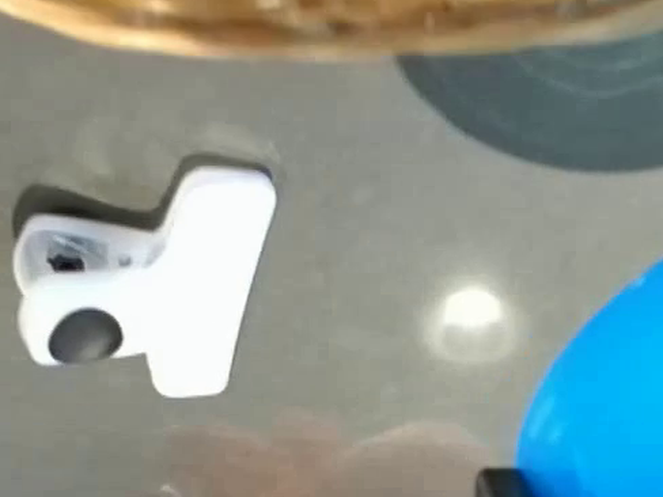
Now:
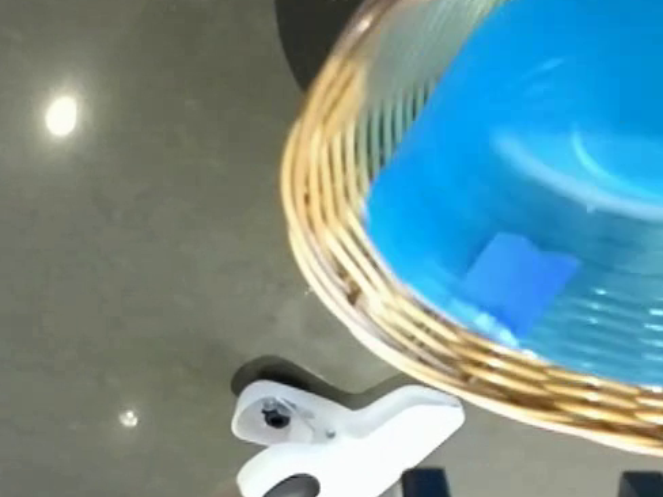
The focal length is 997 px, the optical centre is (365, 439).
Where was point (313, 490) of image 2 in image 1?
[115, 334]
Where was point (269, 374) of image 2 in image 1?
[39, 208]
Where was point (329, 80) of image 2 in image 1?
out of view
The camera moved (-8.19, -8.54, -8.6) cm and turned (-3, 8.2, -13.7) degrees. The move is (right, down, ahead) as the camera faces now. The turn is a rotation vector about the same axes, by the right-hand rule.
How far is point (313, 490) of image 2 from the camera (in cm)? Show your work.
Match in image 1: (115, 334)
Lens distortion: small
Corrected for the turn = (115, 334) rotated by (3, -8.2, 13.7) degrees = (-4, 198)
Shift in x = -4 − 313 = -317 px
Pixels from centre = -4 − 365 = -369 px
Depth = (focal length × move right − pixels from centre × move ahead) / shift = (997 × (-8.19) − (-369) × (-8.6)) / (-317) = (-8165.43 − 3173.4) / (-317) = -11338.83 / (-317) = 35.8 cm
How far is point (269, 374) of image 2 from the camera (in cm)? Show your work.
Match in image 1: (39, 208)
Lens distortion: small
Corrected for the turn = (39, 208) rotated by (3, -8.2, 13.7) degrees = (-56, 44)
Shift in y = 44 − 374 = -330 px
Pixels from centre = 44 − 439 = -395 px
Depth = (focal length × move down − pixels from centre × move ahead) / shift = (997 × (-8.54) − (-395) × (-8.6)) / (-330) = (-8514.38 − 3397) / (-330) = -11911.38 / (-330) = 36.1 cm
